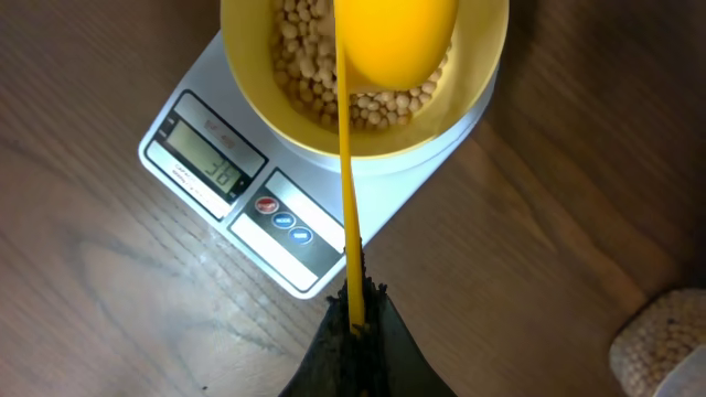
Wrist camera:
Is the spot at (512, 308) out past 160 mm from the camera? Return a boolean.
True
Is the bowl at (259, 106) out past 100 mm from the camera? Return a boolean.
True
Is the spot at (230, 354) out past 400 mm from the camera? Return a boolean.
False
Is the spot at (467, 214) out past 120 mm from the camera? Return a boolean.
True
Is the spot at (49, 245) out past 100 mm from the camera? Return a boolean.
True
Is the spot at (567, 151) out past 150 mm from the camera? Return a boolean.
True
